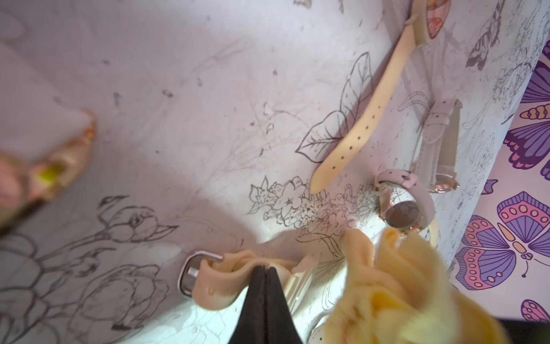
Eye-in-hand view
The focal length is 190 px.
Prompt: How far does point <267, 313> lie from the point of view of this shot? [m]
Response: Maybe 0.067 m.

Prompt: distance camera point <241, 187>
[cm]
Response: It's 8.6 cm away.

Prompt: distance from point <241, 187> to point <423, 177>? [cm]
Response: I'd say 17.3 cm.

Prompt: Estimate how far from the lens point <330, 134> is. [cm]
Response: Maybe 10.8 cm.

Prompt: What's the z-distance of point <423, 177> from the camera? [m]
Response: Close to 0.171 m.

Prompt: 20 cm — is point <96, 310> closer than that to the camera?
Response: Yes.

